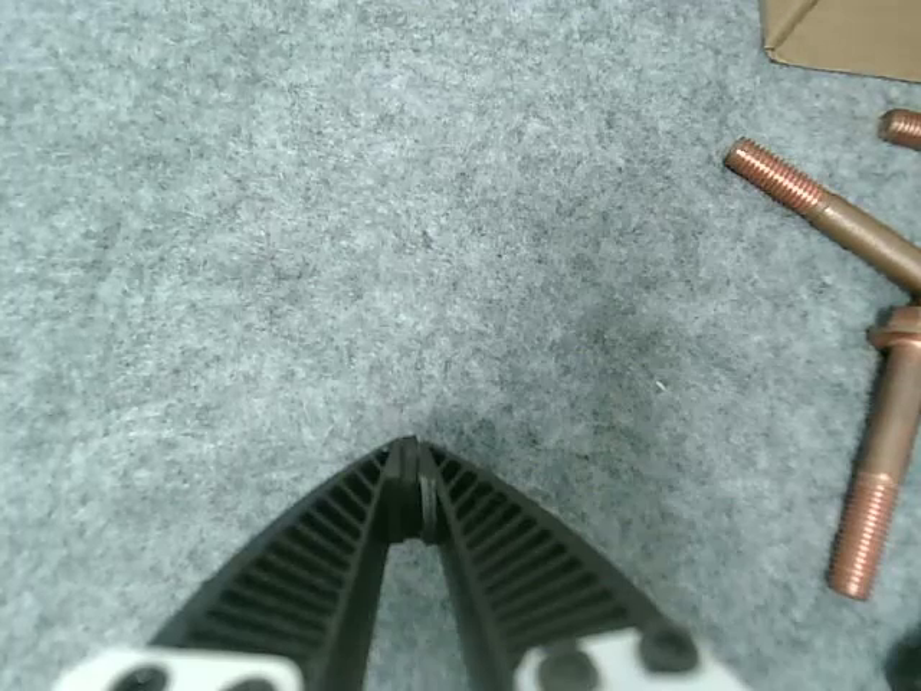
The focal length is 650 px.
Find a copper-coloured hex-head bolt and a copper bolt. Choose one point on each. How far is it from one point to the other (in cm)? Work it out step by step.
Copper-coloured hex-head bolt: at (887, 445), depth ≈ 16.1 cm
Copper bolt: at (900, 125), depth ≈ 18.8 cm
Difference in the image plane ≈ 9.1 cm
Depth difference = 18.8 - 16.1 = 2.7 cm
Straight-line distance = √(difference in the image plane² + depth difference²) = √(9.1² + 2.7²) = 9.5 cm
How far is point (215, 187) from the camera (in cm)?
16.1
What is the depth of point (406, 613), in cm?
14.1
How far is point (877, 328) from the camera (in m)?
0.18
